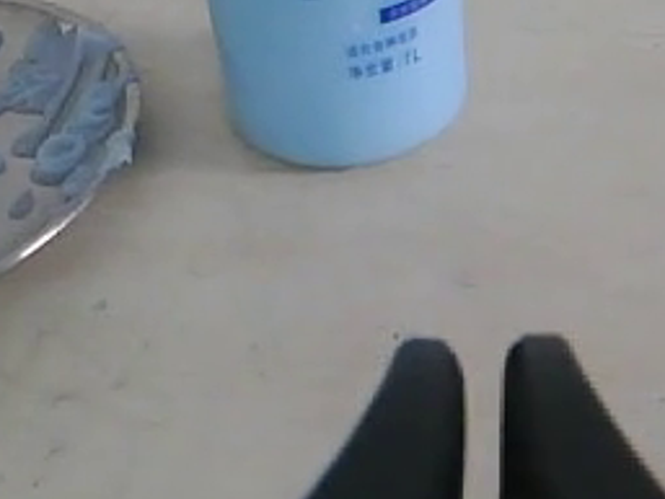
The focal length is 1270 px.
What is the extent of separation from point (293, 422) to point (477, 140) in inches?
5.33

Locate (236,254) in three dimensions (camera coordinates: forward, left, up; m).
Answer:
(0.416, 0.030, -0.001)

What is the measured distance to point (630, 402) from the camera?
0.348m

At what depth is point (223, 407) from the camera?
0.368 meters

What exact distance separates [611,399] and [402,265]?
84mm

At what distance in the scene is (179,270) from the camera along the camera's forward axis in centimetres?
41.4

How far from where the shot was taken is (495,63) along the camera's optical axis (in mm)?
484

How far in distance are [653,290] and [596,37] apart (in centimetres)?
14.7

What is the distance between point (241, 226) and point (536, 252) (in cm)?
9.7

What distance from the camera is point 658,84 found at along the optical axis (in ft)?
1.513

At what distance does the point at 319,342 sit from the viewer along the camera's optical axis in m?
0.381

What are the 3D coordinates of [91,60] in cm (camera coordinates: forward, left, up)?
(49.3, 9.0, 7.2)

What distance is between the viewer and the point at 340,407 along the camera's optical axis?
362mm

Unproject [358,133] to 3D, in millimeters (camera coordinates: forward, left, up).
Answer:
(430, -8, 39)

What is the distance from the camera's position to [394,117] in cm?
43.0

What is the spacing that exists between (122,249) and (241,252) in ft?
0.127

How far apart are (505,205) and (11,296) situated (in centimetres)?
15.6

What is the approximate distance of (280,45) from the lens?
41.1cm
